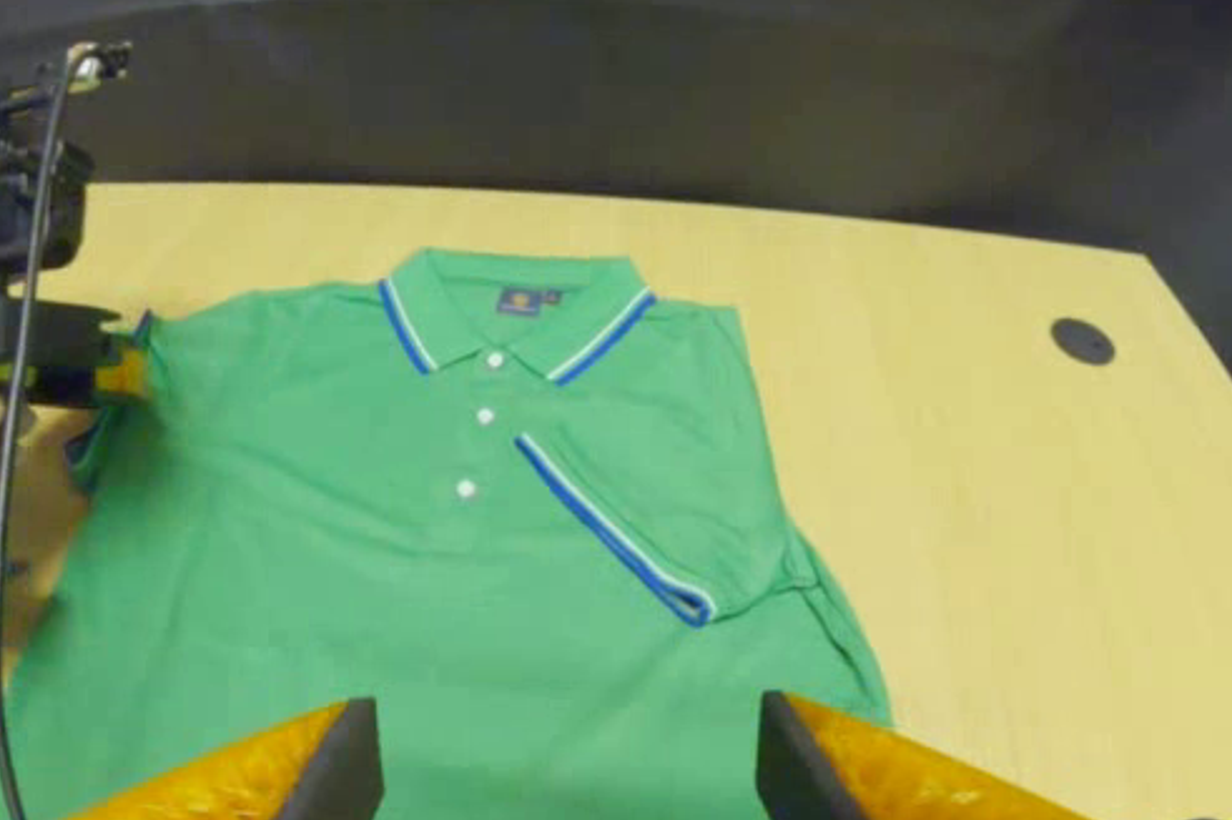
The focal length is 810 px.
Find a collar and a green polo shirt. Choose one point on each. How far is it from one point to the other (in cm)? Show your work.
Collar: at (442, 317), depth ≈ 50.6 cm
Green polo shirt: at (432, 517), depth ≈ 38.7 cm
Gap in the image plane ≈ 12.1 cm
Depth gap = 50.6 - 38.7 = 11.9 cm
Distance = sqrt(gap in the image plane^2 + depth gap^2) = sqrt(12.1^2 + 11.9^2) = 17.0 cm
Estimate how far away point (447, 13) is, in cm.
53.7
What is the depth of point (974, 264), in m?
0.58
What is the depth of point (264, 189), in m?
0.66
